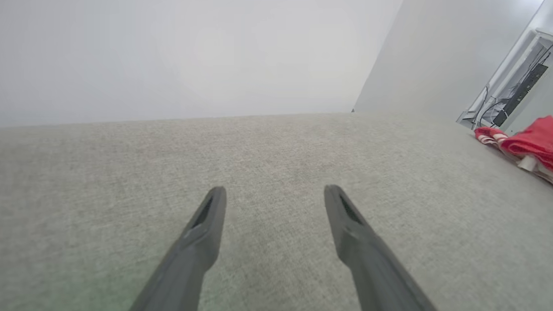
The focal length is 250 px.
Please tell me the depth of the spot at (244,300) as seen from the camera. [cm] 10.4 cm
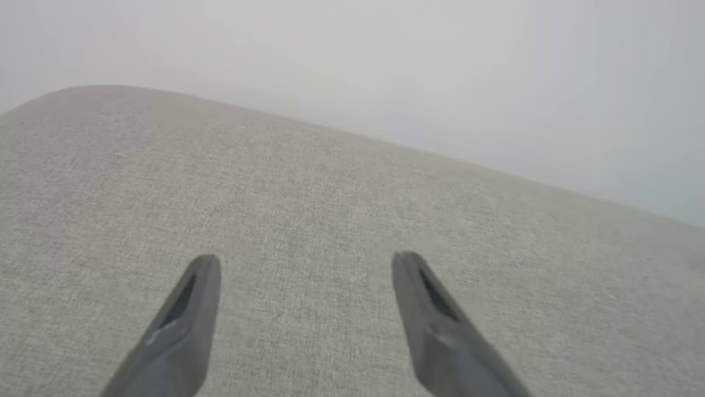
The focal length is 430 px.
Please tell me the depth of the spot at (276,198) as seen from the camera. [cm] 28.7 cm
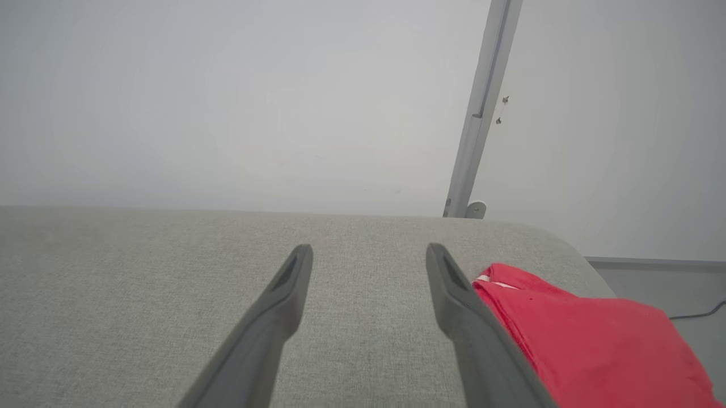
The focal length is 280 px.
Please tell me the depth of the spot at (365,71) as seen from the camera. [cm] 47.1 cm
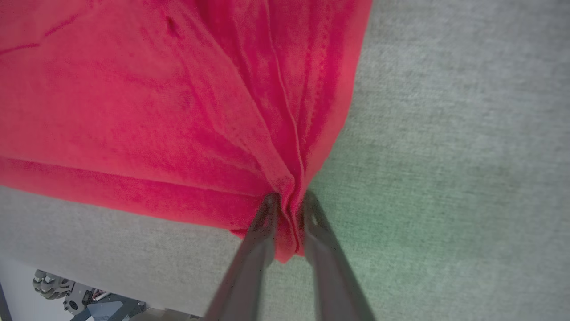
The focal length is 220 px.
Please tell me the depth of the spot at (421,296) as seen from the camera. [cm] 10.1 cm
